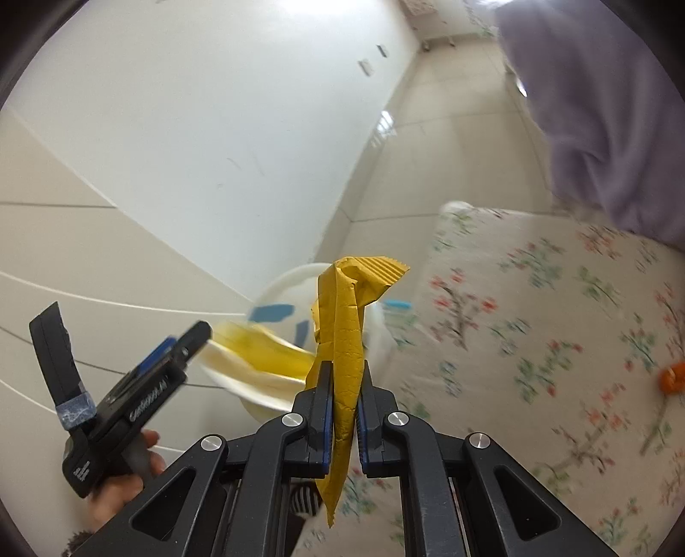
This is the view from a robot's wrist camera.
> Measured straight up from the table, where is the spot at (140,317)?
It's 4.0 in up.
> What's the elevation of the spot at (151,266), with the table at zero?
It's 4.6 in up.
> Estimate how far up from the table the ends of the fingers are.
The tips are 2.6 in up.
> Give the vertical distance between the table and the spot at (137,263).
Its height is 5.3 in.
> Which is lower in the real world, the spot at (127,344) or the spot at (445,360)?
It's the spot at (445,360).
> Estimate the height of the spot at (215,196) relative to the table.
It's 2.3 in up.
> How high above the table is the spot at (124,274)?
It's 5.8 in up.
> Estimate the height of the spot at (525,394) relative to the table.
It's 0.0 in up.
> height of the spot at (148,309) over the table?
It's 3.7 in up.
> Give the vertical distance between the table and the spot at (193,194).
Its height is 3.9 in.
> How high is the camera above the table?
The camera is at 7.1 in.
